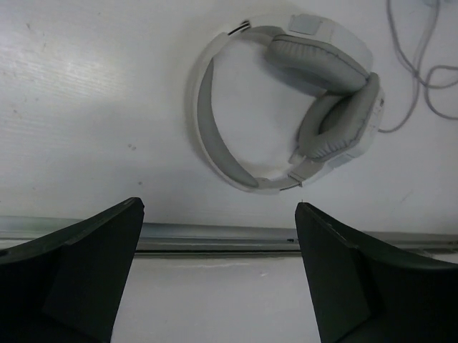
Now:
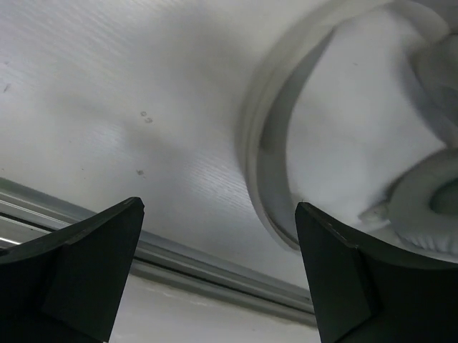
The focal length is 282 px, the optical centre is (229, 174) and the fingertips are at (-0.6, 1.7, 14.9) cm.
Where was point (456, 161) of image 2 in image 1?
[322, 104]
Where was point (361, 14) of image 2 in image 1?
[223, 48]
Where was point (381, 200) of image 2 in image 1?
[297, 145]
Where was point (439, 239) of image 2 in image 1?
[326, 147]
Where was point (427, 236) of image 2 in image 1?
[319, 148]
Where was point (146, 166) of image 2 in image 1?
[143, 177]
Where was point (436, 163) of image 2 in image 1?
[314, 109]
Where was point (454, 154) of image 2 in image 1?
[320, 100]
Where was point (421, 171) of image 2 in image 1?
[307, 117]
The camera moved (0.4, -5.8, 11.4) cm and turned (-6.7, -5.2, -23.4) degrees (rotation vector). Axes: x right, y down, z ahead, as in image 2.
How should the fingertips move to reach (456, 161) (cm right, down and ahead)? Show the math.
Match in image 1: (322, 104)
Lens distortion: small
Corrected for the turn = (322, 104) rotated by (6.7, 5.2, 23.4) degrees = (383, 117)
Disparity in x = 383 - 456 = -73 px
Pixels from centre = 383 - 229 = 154 px
Depth = (focal length * move right - pixels from centre * move ahead) / disparity = (282 * 0.4 - 154 * 11.4) / (-73) = (112.8 - 1755.6) / (-73) = -1642.8 / (-73) = 22.5 cm
Right of the camera ~ 18.4 cm
Down from the camera ~ -1.0 cm
Offset = (right, down, depth) - fingertips = (18.4, -1.0, 22.5) - (-0.6, 1.7, 14.9) = (19.0, -2.7, 7.6) cm
Is that point where the fingertips would close? no
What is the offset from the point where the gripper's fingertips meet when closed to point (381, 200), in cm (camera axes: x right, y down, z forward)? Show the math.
Match in image 1: (297, 145)
Lens distortion: small
Corrected for the turn = (297, 145) rotated by (6.7, 5.2, 23.4) degrees = (338, 147)
Disparity in y = 147 - 200 = -53 px
Pixels from centre = 147 - 174 = -27 px
Depth = (focal length * move down - pixels from centre * move ahead) / disparity = (282 * (-5.8) - (-27) * 11.4) / (-53) = (-1635.6 - (-307.8)) / (-53) = -1327.8 / (-53) = 25.1 cm
Right of the camera ~ 13.7 cm
Down from the camera ~ 2.4 cm
Offset = (right, down, depth) - fingertips = (13.7, 2.4, 25.1) - (-0.6, 1.7, 14.9) = (14.3, 0.7, 10.2) cm
Is that point where the fingertips would close? no
